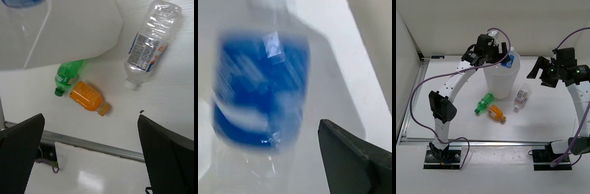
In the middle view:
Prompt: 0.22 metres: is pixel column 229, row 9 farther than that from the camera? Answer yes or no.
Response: yes

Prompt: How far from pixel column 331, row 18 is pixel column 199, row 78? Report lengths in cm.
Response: 36.8 centimetres

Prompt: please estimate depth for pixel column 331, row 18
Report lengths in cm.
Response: 60.7 centimetres

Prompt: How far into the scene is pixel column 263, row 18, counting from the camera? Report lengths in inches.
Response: 19.5 inches

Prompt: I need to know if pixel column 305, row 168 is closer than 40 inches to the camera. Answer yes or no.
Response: yes

